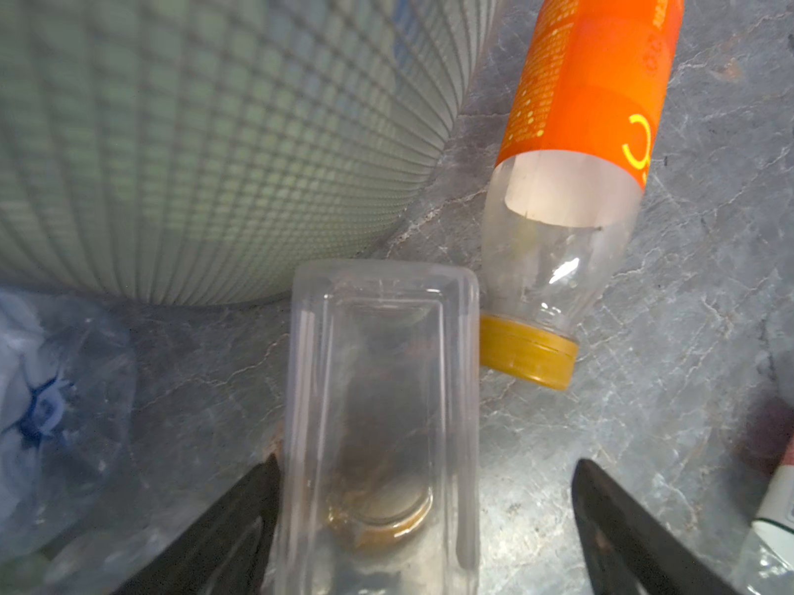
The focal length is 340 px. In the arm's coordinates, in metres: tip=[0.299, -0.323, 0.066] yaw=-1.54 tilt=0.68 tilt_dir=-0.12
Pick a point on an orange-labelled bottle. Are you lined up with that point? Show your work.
Orange-labelled bottle: pixel (584, 103)
Where the gripper would land if lowered straight down: (415, 486)
Gap right in the picture ≈ 0.059 m
Gap up in the picture ≈ 0.113 m
Picture right, in the arm's axes = (cos(yaw), sin(yaw)) = (cos(-1.54), sin(-1.54)) = (0.031, -1.000)
Picture up, in the arm's axes = (-sin(yaw), cos(yaw)) = (1.000, 0.031)
Move = gap right * picture right + gap up * picture up = 0.059 * (0.031, -1.000) + 0.113 * (1.000, 0.031) = (0.115, -0.055) m
New position = tip + move = (0.299, -0.323) + (0.115, -0.055) = (0.414, -0.378) m
Distance to move = sqrt(0.115^2 + (-0.055)^2) = 0.127 m
Lined up (within 0.02 m)? 0.127 >= 0.02, so no
